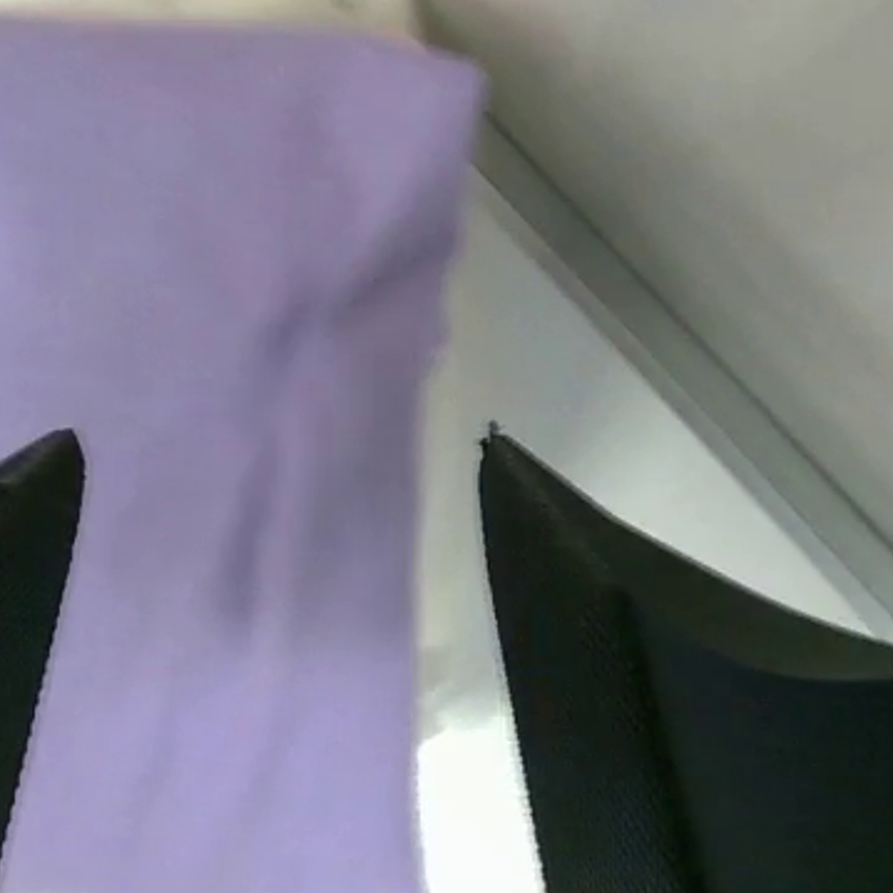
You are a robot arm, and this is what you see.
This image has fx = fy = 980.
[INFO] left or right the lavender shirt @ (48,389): Left.
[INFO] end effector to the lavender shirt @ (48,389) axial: 0.066 m.
